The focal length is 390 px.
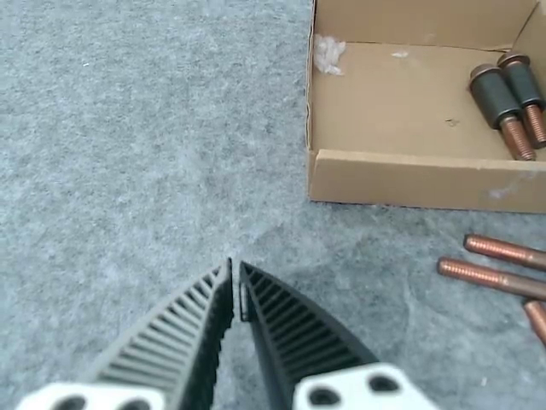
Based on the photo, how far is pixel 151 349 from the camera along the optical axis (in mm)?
89

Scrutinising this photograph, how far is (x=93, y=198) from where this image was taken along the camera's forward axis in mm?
228

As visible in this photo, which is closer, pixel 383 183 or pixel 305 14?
pixel 383 183

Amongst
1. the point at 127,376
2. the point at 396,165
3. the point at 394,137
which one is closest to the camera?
the point at 127,376

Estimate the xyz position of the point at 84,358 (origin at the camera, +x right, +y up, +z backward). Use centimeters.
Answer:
(-8.7, -7.4, -18.6)

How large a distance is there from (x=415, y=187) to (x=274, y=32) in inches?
6.64

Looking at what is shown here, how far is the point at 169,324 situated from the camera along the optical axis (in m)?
0.099

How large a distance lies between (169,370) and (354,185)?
0.145 m

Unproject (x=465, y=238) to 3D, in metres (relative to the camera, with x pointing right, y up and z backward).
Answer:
(0.106, -0.019, -0.207)

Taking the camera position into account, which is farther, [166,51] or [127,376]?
[166,51]

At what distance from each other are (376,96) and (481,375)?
179mm

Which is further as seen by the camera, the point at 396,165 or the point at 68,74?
the point at 68,74

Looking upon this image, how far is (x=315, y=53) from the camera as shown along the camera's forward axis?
0.279 metres

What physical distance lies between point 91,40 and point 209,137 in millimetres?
132

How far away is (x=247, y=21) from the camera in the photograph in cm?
29.9

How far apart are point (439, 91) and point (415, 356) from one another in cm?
18.2

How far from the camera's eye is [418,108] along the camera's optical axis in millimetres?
265

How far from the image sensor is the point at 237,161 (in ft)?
0.773

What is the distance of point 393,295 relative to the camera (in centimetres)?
19.6

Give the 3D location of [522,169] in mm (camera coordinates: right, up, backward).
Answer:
(121, 16, -183)

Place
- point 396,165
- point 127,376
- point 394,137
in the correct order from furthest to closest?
point 394,137, point 396,165, point 127,376

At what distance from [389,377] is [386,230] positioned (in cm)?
14.3

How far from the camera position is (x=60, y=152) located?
0.244 m
